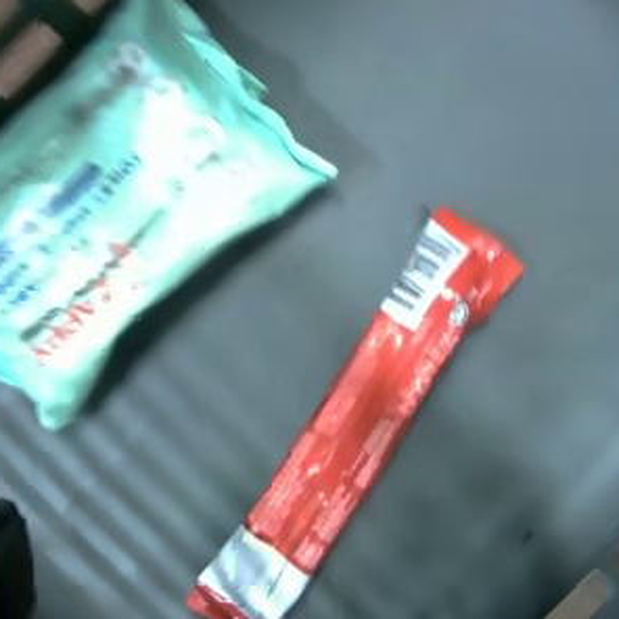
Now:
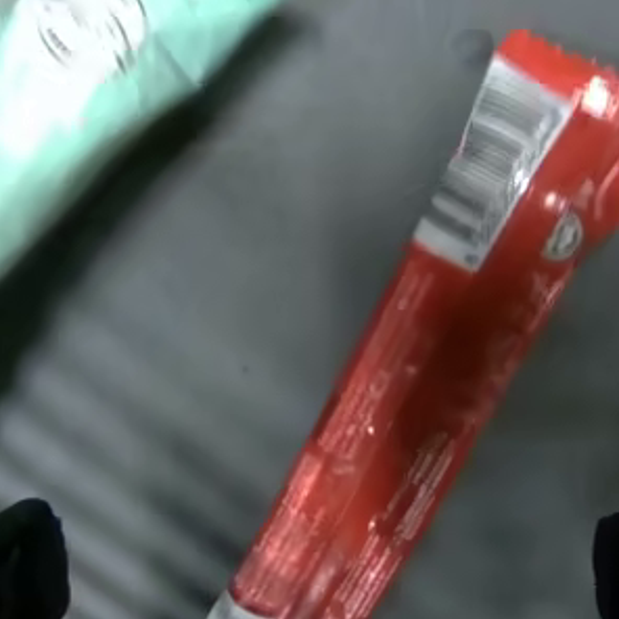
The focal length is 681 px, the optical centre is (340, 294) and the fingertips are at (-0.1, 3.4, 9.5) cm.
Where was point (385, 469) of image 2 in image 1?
[352, 442]
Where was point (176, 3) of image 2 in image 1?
[277, 175]
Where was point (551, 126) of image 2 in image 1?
[456, 258]
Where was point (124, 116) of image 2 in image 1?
[240, 226]
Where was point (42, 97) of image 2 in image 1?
[208, 210]
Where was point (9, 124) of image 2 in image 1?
[187, 221]
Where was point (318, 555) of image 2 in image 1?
[305, 498]
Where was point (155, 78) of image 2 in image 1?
[261, 209]
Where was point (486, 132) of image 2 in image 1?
[423, 257]
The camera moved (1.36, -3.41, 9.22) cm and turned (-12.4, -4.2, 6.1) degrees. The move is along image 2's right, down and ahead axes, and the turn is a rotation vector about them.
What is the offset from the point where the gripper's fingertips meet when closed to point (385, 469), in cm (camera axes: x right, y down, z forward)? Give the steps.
In image 1: (352, 442)
Lens distortion: small
Corrected for the turn = (352, 442) rotated by (12.4, 4.2, -6.1) degrees = (409, 288)
Disparity in y = 288 − 469 = -181 px
Pixels from centre = 288 − 294 = -6 px
Depth = (focal length × move down − pixels from centre × move ahead) / disparity = (681 × (-3.41) − (-6) × 9.22) / (-181) = (-2322.21 − (-55.32)) / (-181) = -2266.89 / (-181) = 12.5 cm
Right of the camera = (x − centre x) × depth / focal length = (385 − 340) × 12.5 / 681 = 0.8 cm
Down from the camera = (y − centre y) × depth / focal length = (469 − 294) × 12.5 / 681 = 3.2 cm
From the fingertips = (right, down, depth) − fingertips = (0.8, 3.2, 12.5) − (-0.1, 3.4, 9.5) = (0.9, -0.2, 3.0) cm
Between the fingers? no
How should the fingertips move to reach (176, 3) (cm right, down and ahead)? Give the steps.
In image 1: (277, 175)
Lens distortion: small
Corrected for the turn = (277, 175) rotated by (12.4, 4.2, -6.1) degrees = (304, 21)
Disparity in x = 304 − 176 = 128 px
Pixels from centre = 304 − 340 = -36 px
Depth = (focal length × move right − pixels from centre × move ahead) / disparity = (681 × 1.36 − (-36) × 9.22) / 128 = (926.16 − (-331.92)) / 128 = 1258.08 / 128 = 9.8 cm
Right of the camera = (x − centre x) × depth / focal length = (176 − 340) × 9.8 / 681 = -2.4 cm
Down from the camera = (y − centre y) × depth / focal length = (3 − 294) × 9.8 / 681 = -4.2 cm
From the fingertips = (right, down, depth) − fingertips = (-2.4, -4.2, 9.8) − (-0.1, 3.4, 9.5) = (-2.3, -7.6, 0.3) cm
Between the fingers? no
